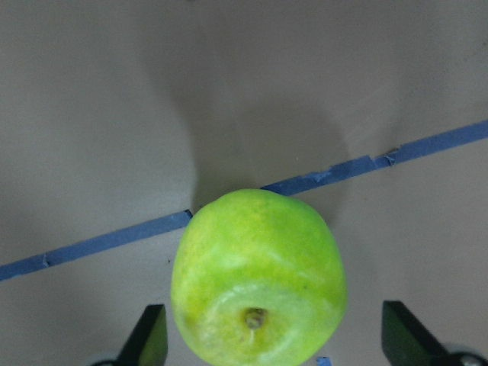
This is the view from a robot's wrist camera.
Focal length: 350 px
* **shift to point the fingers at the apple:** Left by 6 millimetres / up by 20 millimetres.
